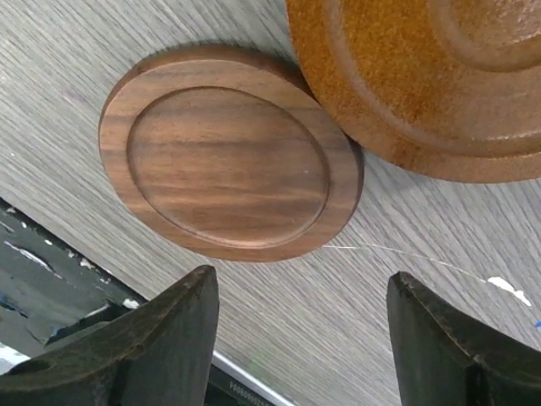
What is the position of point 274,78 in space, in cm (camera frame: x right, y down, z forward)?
(0.2, -3.5, 13.7)

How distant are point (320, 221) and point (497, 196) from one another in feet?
0.204

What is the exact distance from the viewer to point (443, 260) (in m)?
0.186

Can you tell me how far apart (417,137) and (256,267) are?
3.88 inches

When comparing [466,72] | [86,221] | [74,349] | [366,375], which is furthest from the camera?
[366,375]

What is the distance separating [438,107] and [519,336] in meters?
0.140

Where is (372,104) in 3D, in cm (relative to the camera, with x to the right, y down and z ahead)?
(2.8, -2.7, 13.1)

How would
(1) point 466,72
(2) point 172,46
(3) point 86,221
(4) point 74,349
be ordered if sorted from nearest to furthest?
(4) point 74,349, (1) point 466,72, (2) point 172,46, (3) point 86,221

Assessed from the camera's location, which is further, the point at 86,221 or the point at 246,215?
the point at 86,221

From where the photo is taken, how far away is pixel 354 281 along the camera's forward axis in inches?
8.07

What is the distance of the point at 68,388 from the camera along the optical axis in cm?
5.9

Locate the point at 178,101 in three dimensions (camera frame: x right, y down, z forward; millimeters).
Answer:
(-27, -31, 150)

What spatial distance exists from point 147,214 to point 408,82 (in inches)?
4.24

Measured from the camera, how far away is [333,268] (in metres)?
0.201

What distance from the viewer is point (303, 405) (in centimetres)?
29.6

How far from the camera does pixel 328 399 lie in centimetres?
28.6

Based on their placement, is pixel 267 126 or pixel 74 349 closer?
pixel 74 349

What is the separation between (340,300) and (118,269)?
103mm

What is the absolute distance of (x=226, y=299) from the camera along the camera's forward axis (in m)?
0.229

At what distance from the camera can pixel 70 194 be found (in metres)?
0.196

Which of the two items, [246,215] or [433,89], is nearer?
[433,89]

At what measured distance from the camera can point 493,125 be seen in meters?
0.130
